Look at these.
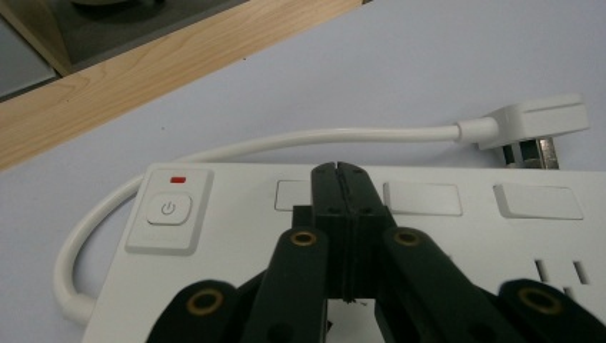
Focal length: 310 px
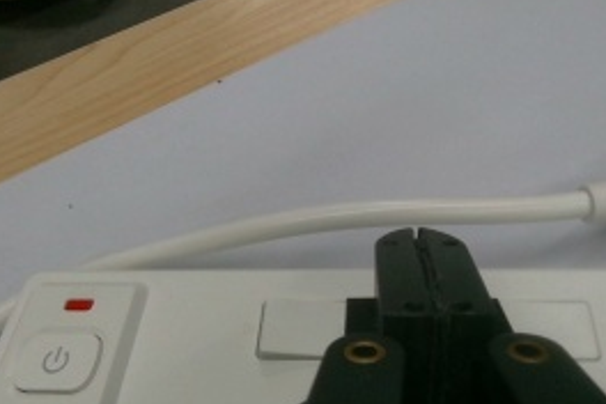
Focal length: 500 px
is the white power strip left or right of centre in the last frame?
left

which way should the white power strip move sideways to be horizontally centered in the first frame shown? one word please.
left

